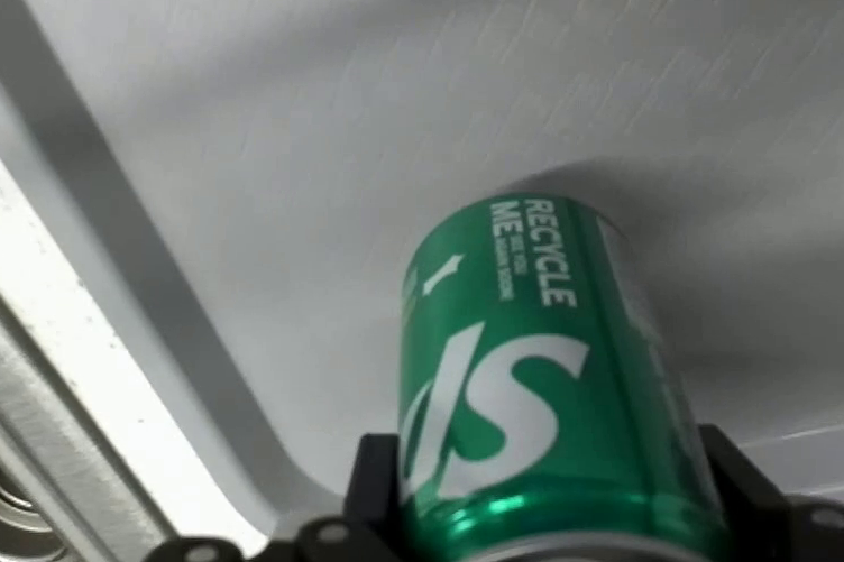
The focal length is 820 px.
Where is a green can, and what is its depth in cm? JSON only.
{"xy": [556, 481], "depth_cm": 12.6}
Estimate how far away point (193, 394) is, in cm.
24.1
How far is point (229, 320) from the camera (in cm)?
24.0
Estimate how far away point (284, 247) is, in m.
0.22
